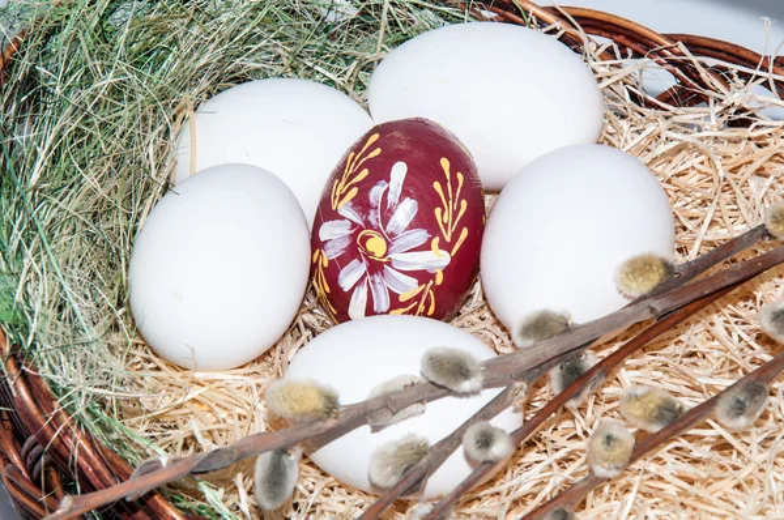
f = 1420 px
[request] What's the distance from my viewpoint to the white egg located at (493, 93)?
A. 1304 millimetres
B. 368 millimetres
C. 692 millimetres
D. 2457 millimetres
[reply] B.
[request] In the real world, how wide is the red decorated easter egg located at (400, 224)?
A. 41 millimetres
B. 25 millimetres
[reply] A.
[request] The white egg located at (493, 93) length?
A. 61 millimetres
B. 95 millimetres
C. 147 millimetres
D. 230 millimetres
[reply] A.
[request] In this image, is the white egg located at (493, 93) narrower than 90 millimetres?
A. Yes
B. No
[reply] A.
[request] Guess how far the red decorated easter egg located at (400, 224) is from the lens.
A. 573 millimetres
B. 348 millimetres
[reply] B.
